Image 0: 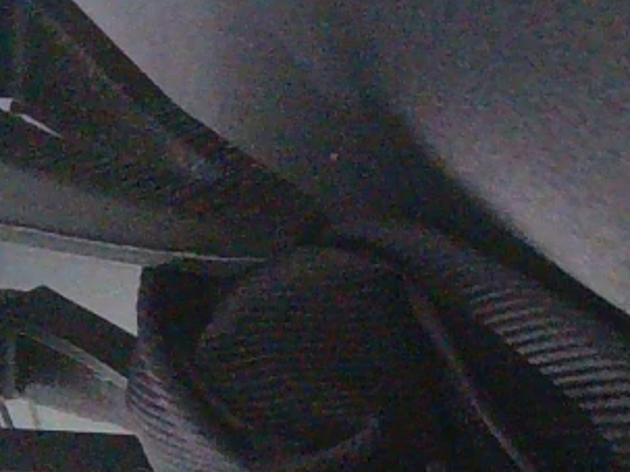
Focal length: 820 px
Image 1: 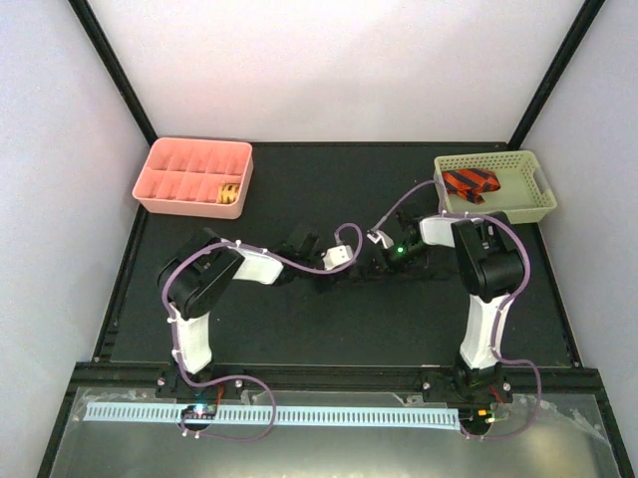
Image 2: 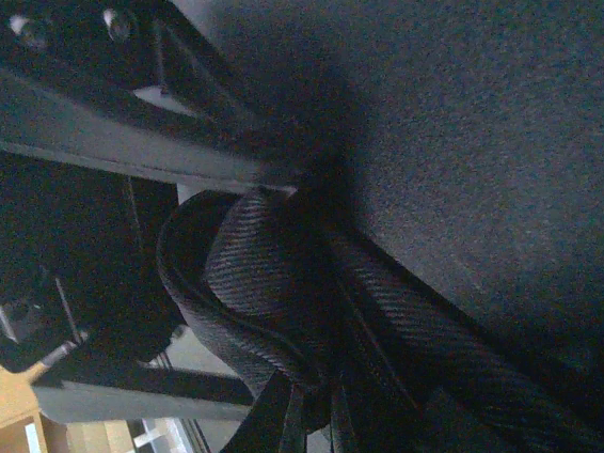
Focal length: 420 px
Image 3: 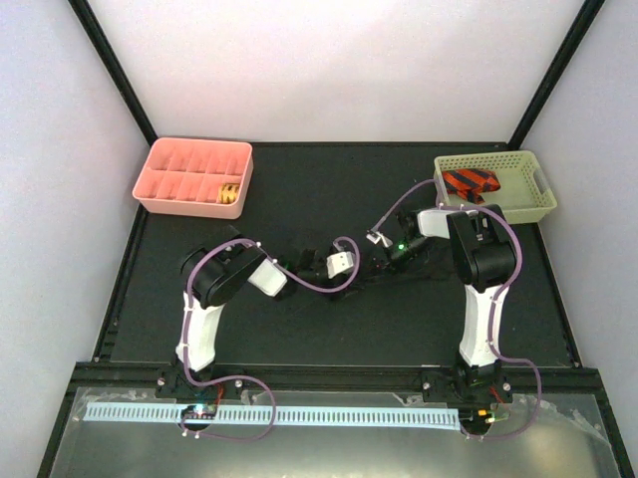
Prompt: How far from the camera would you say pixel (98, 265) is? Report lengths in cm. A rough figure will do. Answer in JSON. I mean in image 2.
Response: {"answer_cm": 13}

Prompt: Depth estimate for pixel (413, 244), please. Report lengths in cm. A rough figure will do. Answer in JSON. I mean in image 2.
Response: {"answer_cm": 7}

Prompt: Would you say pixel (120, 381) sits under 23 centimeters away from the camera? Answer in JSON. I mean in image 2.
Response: {"answer": true}

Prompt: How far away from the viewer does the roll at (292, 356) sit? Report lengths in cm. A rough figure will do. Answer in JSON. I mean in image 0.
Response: {"answer_cm": 10}

